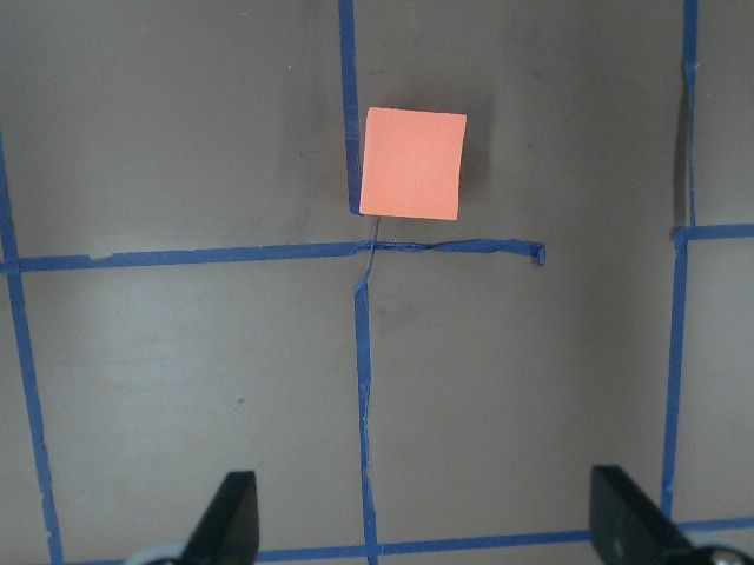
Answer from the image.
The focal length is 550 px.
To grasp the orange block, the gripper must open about 5.7 centimetres.
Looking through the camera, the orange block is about 32.4 centimetres away.
